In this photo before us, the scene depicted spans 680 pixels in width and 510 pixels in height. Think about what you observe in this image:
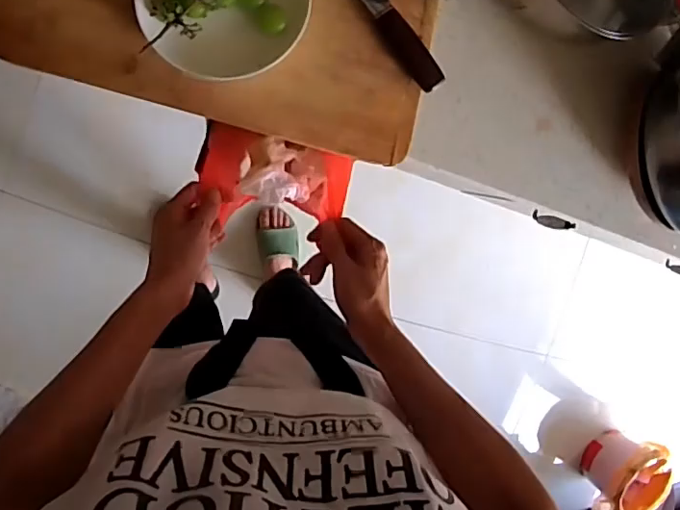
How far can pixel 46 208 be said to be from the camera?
144.1 cm

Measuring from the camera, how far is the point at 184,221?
53.4 centimetres

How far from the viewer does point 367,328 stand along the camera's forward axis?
1.793 feet

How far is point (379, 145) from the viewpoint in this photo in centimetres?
63.4

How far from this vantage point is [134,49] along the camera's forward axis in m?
0.551

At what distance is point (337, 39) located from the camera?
1.955 feet

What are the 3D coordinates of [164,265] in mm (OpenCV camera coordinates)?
(-156, 12, 516)

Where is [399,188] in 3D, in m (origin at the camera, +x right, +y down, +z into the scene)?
(0.158, -0.173, 1.561)

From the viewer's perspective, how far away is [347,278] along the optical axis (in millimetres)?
554

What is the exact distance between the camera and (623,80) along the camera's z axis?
27.74 inches

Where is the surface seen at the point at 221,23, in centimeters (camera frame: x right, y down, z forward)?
(-11.4, -22.7, 54.0)

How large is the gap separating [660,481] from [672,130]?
150.6 centimetres

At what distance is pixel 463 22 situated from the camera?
667 millimetres
